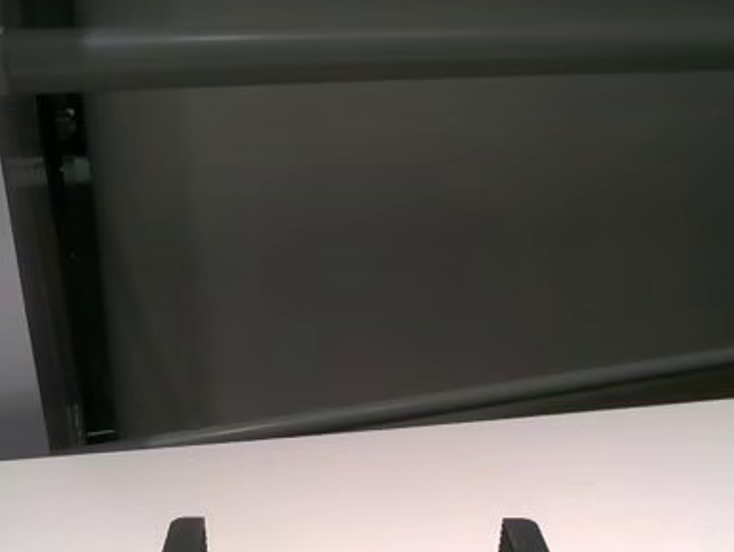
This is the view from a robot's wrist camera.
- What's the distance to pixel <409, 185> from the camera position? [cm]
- 90.8 cm
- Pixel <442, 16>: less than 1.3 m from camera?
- Yes
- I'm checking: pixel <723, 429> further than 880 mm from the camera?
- No
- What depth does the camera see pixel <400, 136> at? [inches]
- 34.9 in
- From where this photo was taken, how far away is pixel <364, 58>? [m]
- 0.636 m
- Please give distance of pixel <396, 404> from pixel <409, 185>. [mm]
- 275 mm
